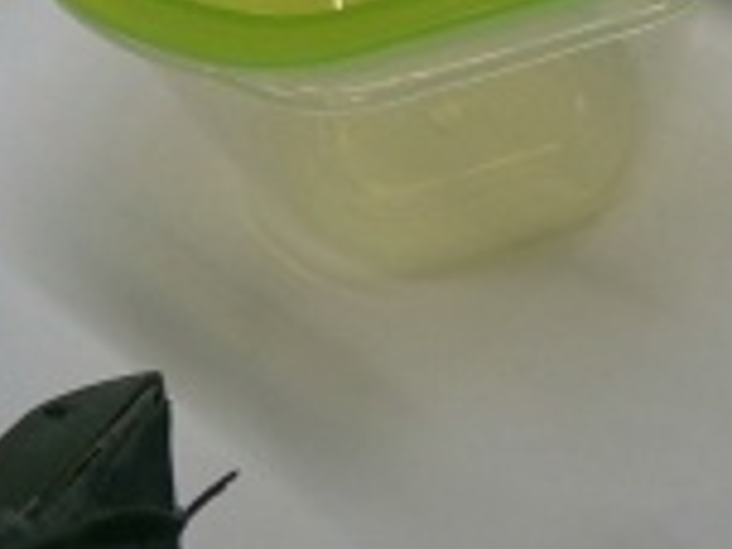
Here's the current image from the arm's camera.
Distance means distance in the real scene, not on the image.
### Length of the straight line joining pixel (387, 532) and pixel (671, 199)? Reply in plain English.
Pixel (387, 532) and pixel (671, 199) sit about 7.4 centimetres from each other.

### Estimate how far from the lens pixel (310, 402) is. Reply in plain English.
Relative to the camera, pixel (310, 402) sits at a depth of 16.8 centimetres.

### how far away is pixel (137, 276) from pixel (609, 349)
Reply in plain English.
The Euclidean distance from pixel (609, 349) to pixel (137, 276) measures 8.4 centimetres.

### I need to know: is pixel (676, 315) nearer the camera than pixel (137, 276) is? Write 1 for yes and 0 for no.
1

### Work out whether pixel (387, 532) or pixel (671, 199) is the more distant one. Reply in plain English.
From the camera's viewpoint, the farther of pixel (387, 532) and pixel (671, 199) is pixel (671, 199).

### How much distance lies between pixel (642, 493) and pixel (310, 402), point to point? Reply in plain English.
The segment joining pixel (642, 493) and pixel (310, 402) has a length of 5.4 centimetres.

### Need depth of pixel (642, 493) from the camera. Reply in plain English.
From where the picture was taken, pixel (642, 493) is about 14.7 centimetres away.

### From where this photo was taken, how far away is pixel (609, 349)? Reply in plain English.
The camera is separated from pixel (609, 349) by 16.2 centimetres.

